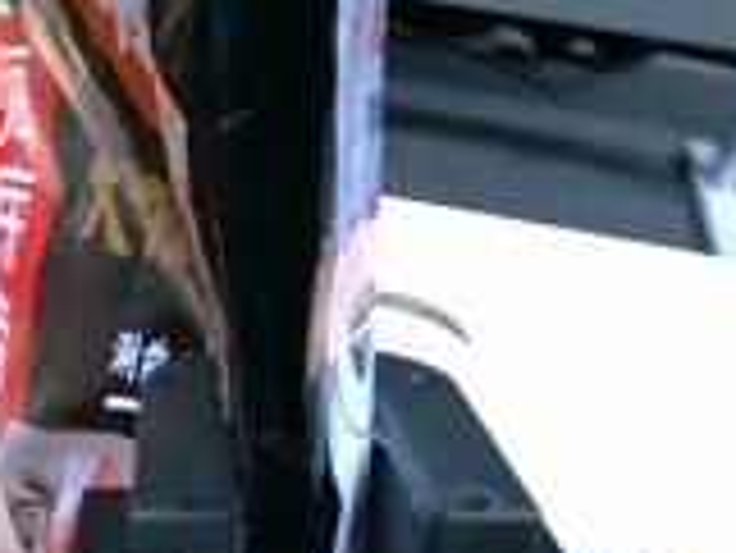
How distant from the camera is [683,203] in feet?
5.66

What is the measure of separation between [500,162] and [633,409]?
4.654ft

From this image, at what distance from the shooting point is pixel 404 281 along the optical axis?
0.37 m

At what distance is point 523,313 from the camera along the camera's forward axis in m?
0.36

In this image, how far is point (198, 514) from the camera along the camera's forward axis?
7.3 cm

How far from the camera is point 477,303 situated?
1.188 feet

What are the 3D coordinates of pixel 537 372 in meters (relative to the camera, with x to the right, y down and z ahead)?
(0.054, 0.032, 0.339)

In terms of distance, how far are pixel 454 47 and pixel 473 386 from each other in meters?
1.79

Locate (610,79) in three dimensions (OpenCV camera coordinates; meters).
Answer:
(0.452, -0.372, 2.051)

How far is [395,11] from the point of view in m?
2.02

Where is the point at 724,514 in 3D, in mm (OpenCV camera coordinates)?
(102, 70, 304)

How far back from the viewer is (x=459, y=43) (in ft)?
6.77

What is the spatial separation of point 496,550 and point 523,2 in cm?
162.5

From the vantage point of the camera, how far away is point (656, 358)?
0.36m

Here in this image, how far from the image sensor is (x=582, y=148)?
1815 millimetres
